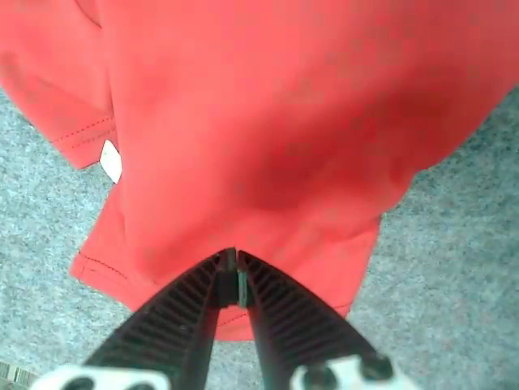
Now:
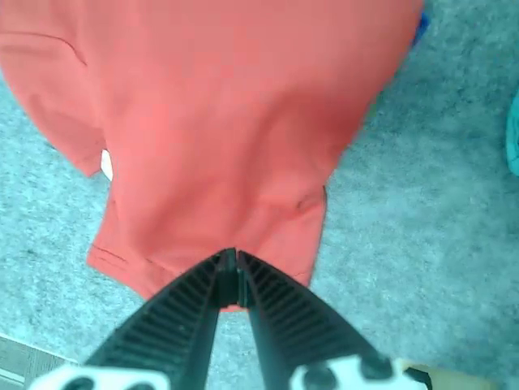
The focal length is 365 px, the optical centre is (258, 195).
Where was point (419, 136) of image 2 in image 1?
[501, 158]
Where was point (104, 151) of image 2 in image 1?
[108, 141]
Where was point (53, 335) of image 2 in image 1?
[22, 350]
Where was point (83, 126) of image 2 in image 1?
[77, 102]
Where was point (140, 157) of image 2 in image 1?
[167, 163]
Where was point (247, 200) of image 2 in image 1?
[292, 221]
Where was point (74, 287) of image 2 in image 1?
[52, 297]
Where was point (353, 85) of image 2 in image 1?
[469, 95]
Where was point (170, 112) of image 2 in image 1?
[223, 110]
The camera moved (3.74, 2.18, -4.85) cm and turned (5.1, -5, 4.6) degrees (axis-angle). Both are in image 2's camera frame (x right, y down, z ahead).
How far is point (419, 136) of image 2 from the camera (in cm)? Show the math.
Match in image 1: (501, 158)
Lens distortion: small
Without the rotation = (501, 158) rotated by (-5.1, 5, -4.6) degrees = (545, 167)
Parallax in x = 545 - 419 = 126 px
Pixels from centre = 545 - 258 = 287 px
Depth = (focal length * move right - pixels from centre * move ahead) / parallax = (365 * 3.74 - 287 * (-4.85)) / 126 = (1365.1 - (-1391.95)) / 126 = 2757.05 / 126 = 21.9 cm
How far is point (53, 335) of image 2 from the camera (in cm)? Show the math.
Match in image 1: (22, 350)
Lens distortion: small
Without the rotation = (22, 350) rotated by (-5.1, 5, -4.6) degrees = (70, 398)
Parallax in y = 398 - 335 = 63 px
Pixels from centre = 398 - 195 = 203 px
Depth = (focal length * move down - pixels from centre * move ahead) / parallax = (365 * 2.18 - 203 * (-4.85)) / 63 = (795.7 - (-984.55)) / 63 = 1780.25 / 63 = 28.3 cm
